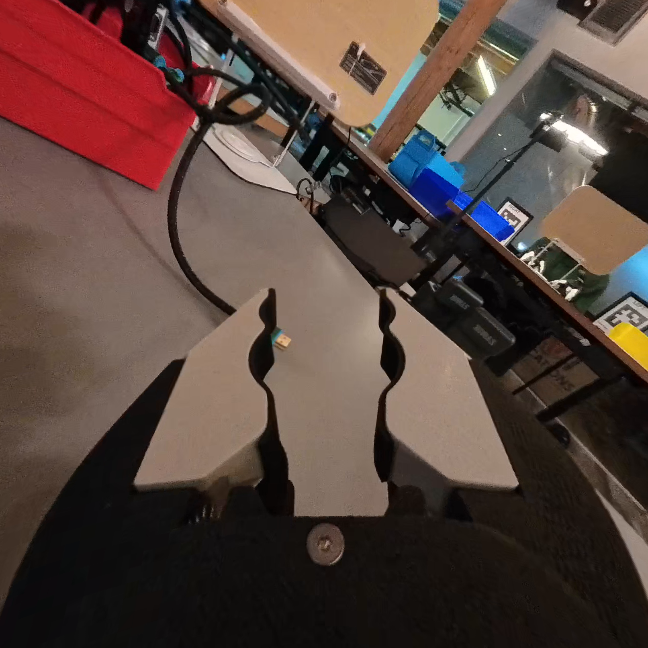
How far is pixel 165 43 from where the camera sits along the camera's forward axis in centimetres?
34.3

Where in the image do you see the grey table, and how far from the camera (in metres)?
(47, 309), 0.180 metres

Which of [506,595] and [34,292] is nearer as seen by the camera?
[506,595]

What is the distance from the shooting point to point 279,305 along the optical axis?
32.2 centimetres

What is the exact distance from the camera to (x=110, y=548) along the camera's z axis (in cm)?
5.4

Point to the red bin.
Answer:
[47,71]

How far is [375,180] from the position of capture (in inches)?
80.04

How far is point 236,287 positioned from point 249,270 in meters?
0.042

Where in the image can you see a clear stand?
(310,17)

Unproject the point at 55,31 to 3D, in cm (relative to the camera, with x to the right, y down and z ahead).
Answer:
(-19.1, -20.9, 23.0)

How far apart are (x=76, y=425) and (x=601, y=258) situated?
68.42 inches

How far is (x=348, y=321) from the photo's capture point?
389 millimetres

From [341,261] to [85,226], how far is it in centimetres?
34.5

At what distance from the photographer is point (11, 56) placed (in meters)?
0.235

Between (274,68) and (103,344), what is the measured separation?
525 millimetres

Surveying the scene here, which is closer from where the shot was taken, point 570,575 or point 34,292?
point 570,575

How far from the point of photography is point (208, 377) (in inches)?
3.47

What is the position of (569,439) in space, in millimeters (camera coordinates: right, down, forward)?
(2341, 1093, 3069)

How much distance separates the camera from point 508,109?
3.390 meters
